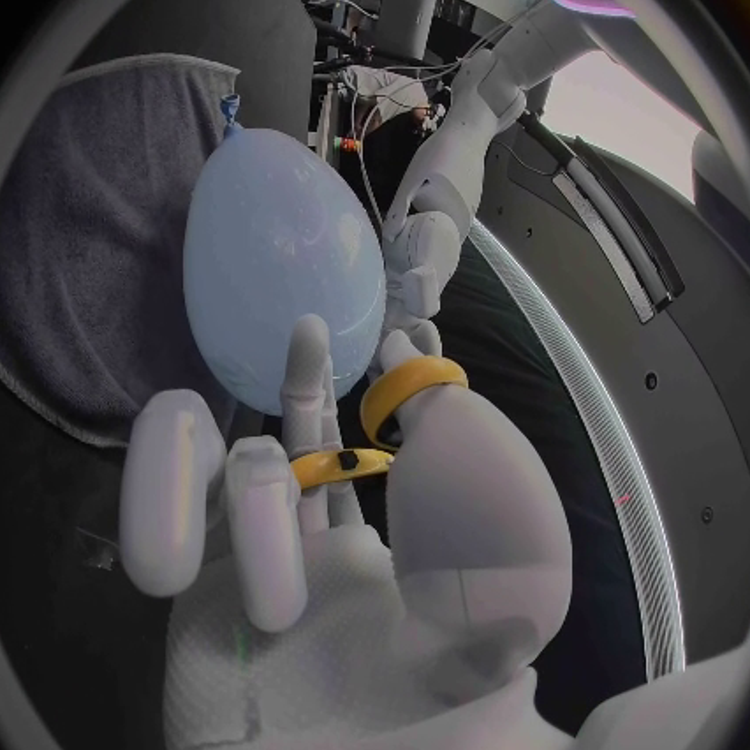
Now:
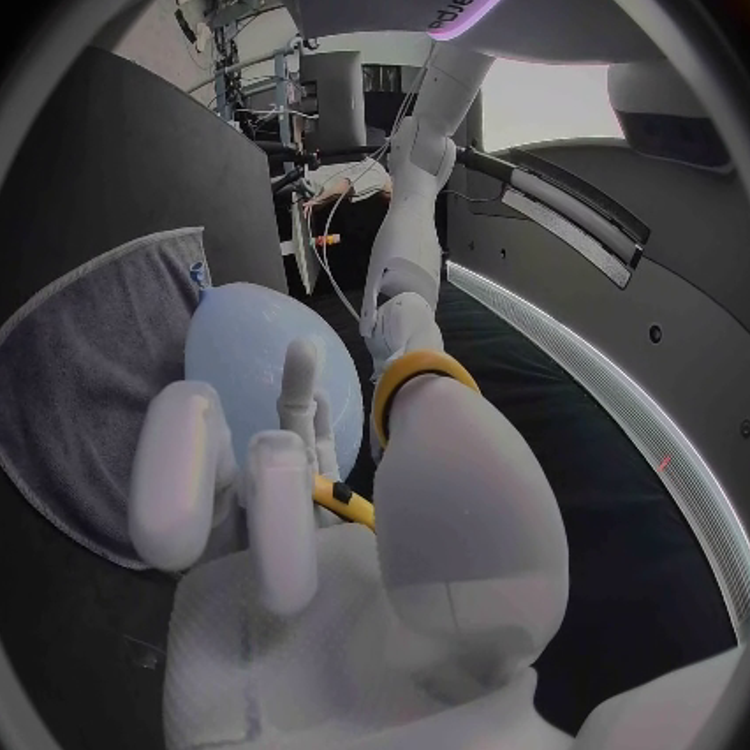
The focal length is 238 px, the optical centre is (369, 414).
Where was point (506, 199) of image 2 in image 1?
[556, 181]
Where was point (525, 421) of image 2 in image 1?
[508, 399]
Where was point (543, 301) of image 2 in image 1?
[554, 297]
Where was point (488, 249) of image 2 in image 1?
[515, 222]
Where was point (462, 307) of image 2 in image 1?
[474, 266]
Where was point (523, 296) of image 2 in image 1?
[537, 282]
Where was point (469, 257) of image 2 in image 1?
[494, 221]
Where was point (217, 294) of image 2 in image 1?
[245, 137]
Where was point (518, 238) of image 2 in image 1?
[548, 226]
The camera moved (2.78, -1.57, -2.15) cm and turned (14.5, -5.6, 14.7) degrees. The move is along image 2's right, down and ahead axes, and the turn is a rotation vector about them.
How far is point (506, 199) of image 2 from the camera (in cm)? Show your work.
Match in image 1: (556, 181)
Lens distortion: too large to triangulate
Depth ≈ 46.9 cm
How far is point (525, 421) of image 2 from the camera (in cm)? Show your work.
Match in image 1: (508, 399)
Lens distortion: too large to triangulate
Depth ≈ 111.4 cm
